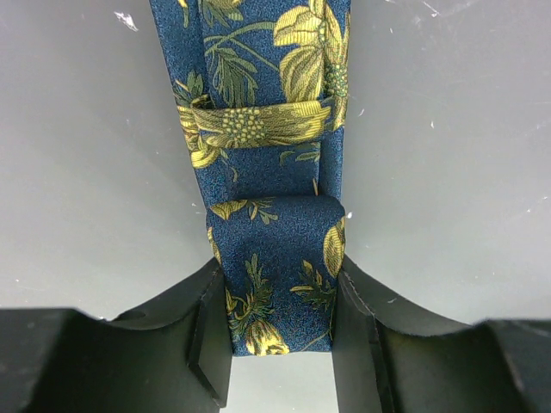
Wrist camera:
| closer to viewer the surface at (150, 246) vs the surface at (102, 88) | The surface at (102, 88) |
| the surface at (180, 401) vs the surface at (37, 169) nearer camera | The surface at (180, 401) |
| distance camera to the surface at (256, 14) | 8.3 cm |
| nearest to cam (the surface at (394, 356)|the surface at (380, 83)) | The surface at (394, 356) |
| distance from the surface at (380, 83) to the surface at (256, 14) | 4.6 cm |
